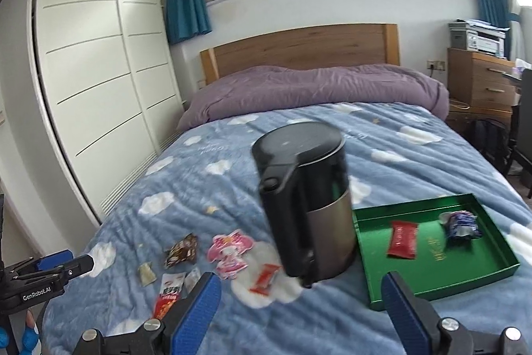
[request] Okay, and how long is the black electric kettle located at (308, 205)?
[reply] 26.1 cm.
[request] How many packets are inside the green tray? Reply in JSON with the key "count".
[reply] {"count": 2}
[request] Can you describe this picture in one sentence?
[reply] A dark kettle, a green tray and several small wrapped snacks are on a bed with a blue and white cover, with robot gripper parts showing at the bottom and left edges.
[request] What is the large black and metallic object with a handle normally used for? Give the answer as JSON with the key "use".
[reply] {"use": "boiling water"}
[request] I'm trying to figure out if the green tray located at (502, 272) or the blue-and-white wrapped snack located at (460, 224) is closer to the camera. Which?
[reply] The green tray.
